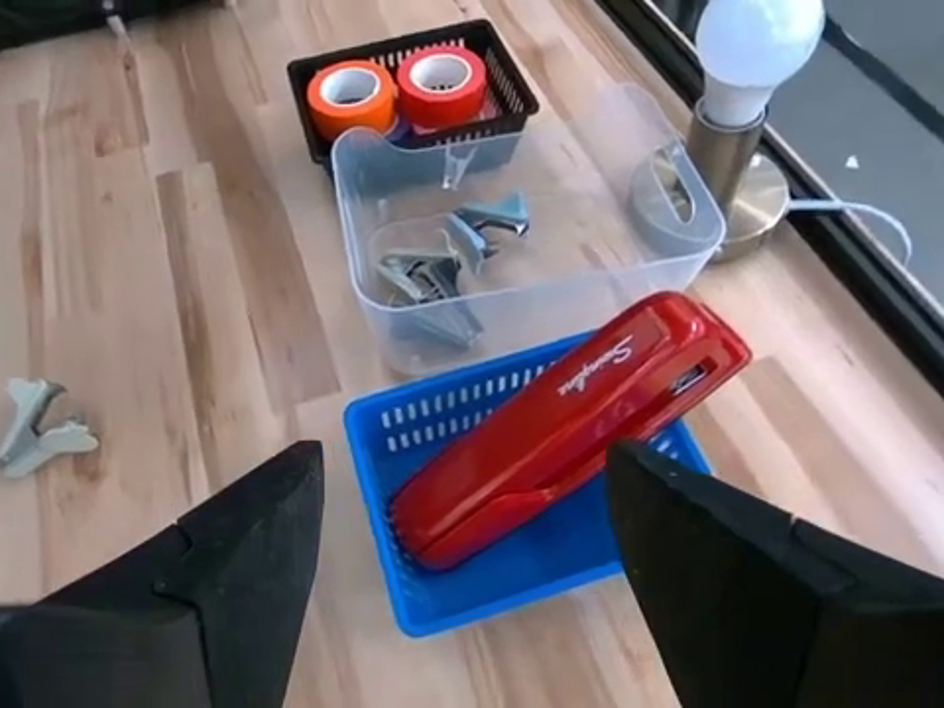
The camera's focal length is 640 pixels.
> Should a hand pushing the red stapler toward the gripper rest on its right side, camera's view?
yes
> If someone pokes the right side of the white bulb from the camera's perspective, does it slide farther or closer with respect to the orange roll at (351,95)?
closer
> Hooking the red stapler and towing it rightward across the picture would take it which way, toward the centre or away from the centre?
away from the centre
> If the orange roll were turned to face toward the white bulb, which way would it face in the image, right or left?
right
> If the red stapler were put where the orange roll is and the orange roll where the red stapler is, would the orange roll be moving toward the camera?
yes
